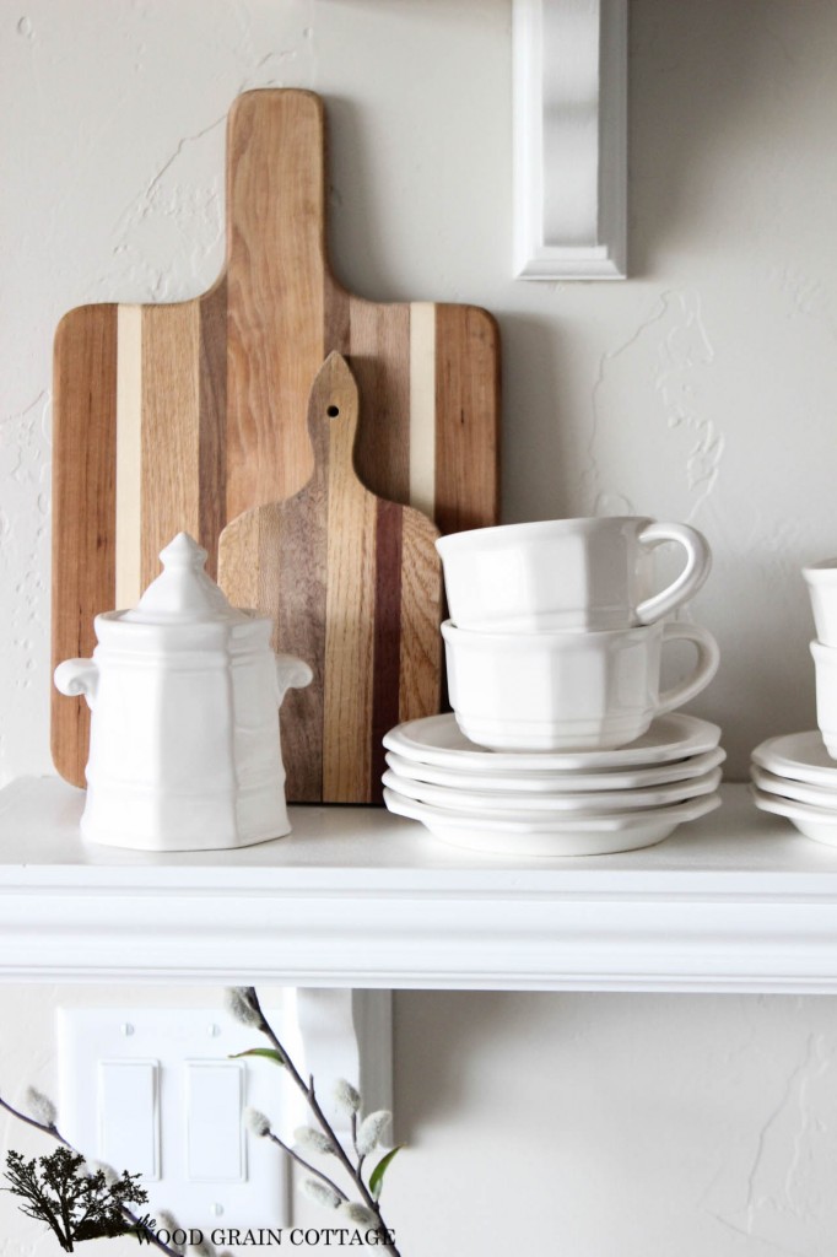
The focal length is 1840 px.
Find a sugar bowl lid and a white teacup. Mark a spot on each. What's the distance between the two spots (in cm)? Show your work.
Sugar bowl lid: pixel (184, 592), depth ≈ 84.3 cm
White teacup: pixel (566, 685), depth ≈ 81.2 cm
Difference across the image ≈ 17.8 cm
Depth difference = 84.3 - 81.2 = 3.1 cm
Straight-line distance = √(difference across the image² + depth difference²) = √(17.8² + 3.1²) = 18.1 cm
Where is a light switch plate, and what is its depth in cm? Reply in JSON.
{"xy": [178, 1107], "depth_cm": 99.1}
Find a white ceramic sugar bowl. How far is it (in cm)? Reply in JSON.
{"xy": [184, 717], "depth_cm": 82.9}
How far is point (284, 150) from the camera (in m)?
0.939
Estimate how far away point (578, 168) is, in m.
0.921
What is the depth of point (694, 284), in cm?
95.6
